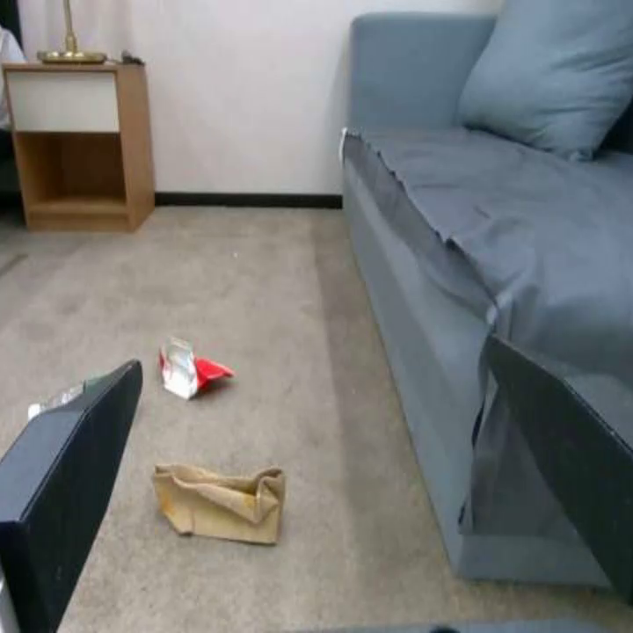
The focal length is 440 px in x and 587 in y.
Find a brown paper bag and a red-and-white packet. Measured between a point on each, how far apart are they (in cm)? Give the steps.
Brown paper bag: pixel (221, 501), depth ≈ 57.3 cm
Red-and-white packet: pixel (189, 368), depth ≈ 82.7 cm
Offset in the image plane ≈ 14.3 cm
Depth offset = 82.7 - 57.3 = 25.4 cm
Distance = √(offset in the image plane² + depth offset²) = √(14.3² + 25.4²) = 29.1 cm
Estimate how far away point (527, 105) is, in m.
1.111
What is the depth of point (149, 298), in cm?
118.0
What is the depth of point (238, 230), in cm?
164.4
